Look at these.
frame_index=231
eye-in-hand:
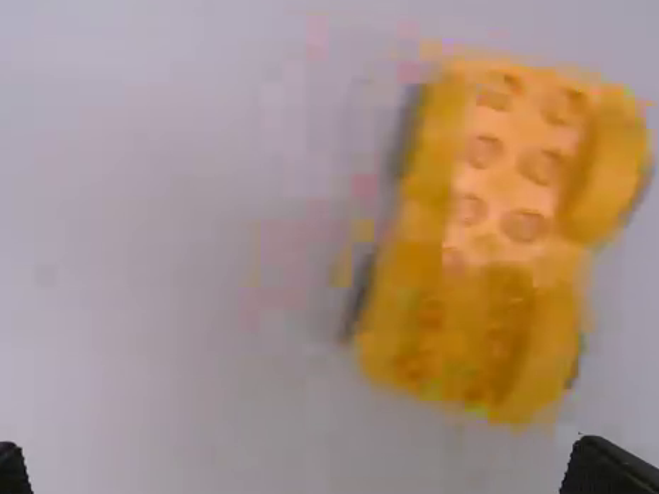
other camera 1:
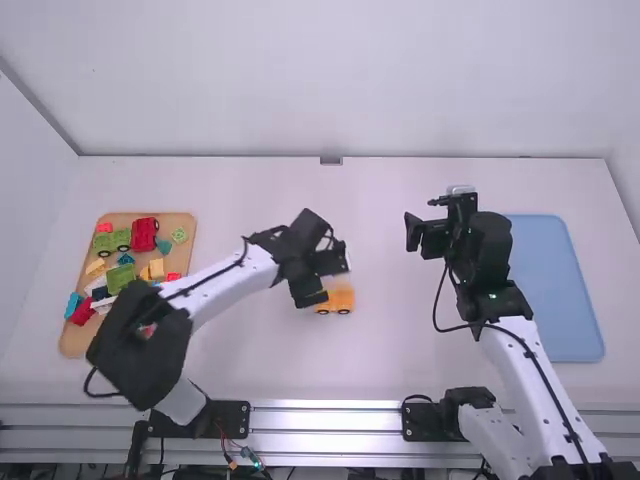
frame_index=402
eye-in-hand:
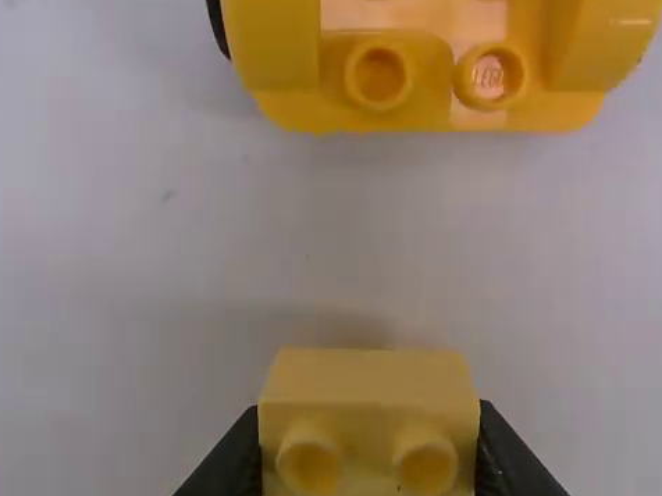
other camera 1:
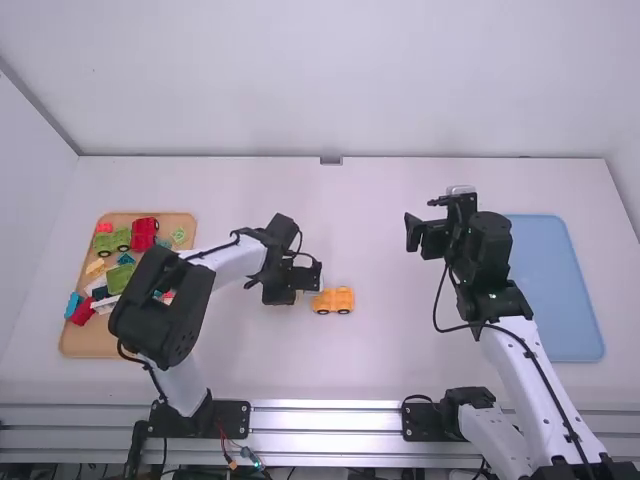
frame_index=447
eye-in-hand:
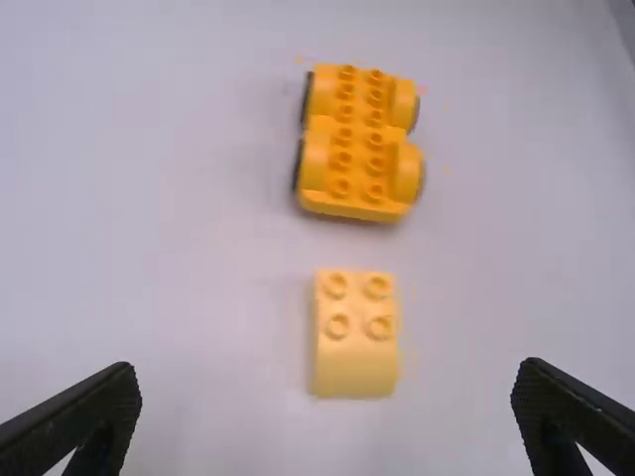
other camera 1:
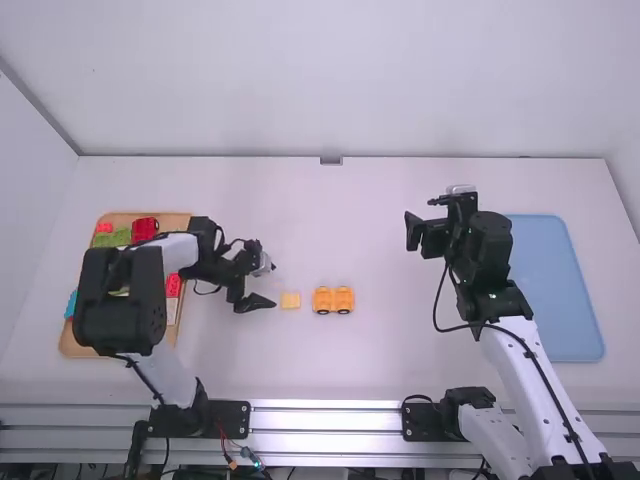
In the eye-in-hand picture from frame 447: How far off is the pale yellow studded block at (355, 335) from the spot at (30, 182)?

16.3 cm

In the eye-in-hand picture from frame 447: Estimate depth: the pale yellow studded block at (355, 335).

14.3 cm

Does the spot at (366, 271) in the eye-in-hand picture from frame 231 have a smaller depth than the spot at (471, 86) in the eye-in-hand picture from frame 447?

yep

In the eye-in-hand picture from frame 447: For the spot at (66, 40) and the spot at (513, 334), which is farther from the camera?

the spot at (66, 40)

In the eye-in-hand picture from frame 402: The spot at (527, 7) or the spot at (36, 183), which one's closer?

the spot at (527, 7)

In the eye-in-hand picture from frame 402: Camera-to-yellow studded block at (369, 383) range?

8.5 cm

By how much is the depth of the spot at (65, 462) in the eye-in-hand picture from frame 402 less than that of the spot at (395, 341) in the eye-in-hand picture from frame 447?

2.8 cm

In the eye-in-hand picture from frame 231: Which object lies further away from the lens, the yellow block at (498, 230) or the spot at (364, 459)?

the spot at (364, 459)

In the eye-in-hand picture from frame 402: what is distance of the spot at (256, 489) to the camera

7.6 cm

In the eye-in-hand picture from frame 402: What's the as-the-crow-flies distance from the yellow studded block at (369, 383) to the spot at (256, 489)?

2.2 cm

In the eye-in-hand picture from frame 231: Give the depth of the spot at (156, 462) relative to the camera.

17.5 cm

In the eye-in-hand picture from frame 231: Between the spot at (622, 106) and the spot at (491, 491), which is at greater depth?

the spot at (491, 491)

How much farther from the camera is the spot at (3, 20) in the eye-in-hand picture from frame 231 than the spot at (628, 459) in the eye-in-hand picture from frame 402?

4.5 cm

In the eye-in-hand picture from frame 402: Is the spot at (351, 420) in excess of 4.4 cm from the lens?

yep

